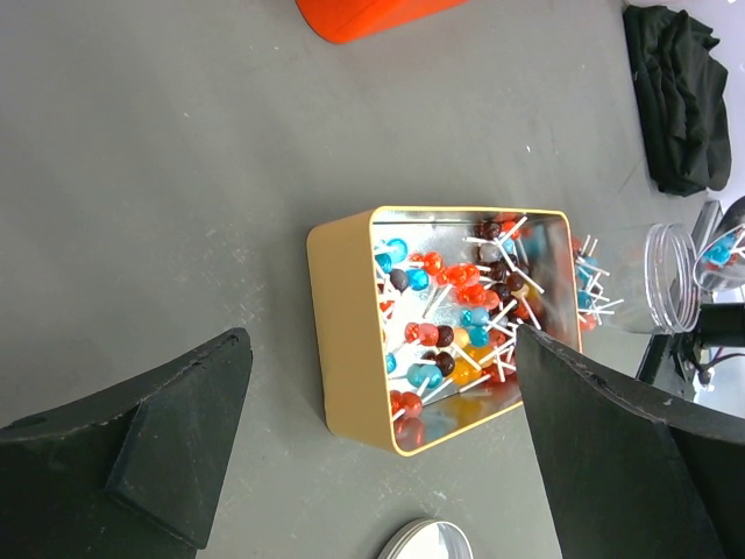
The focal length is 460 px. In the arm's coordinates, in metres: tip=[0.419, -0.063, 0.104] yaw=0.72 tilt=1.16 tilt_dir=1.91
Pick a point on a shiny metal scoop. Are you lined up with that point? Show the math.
Shiny metal scoop: pixel (715, 276)
Spot straight below the gripper: (264, 342)
Error right in the picture: about 0.335 m
Error up in the picture: about 0.052 m
Picture right, in the arm's axes = (cos(yaw), sin(yaw)) = (cos(0.72), sin(0.72)) = (0.752, 0.659)
Picture up, in the arm's axes = (-sin(yaw), cos(yaw)) = (-0.659, 0.752)
Move = error right * picture right + error up * picture up = 0.335 * (0.752, 0.659) + 0.052 * (-0.659, 0.752) = (0.218, 0.260) m
Target = tip + move = (0.419, -0.063) + (0.218, 0.260) = (0.637, 0.197) m
Length of the move = sqrt(0.218^2 + 0.260^2) = 0.339 m
Lined up (within 0.02 m)? 0.339 >= 0.02, so no
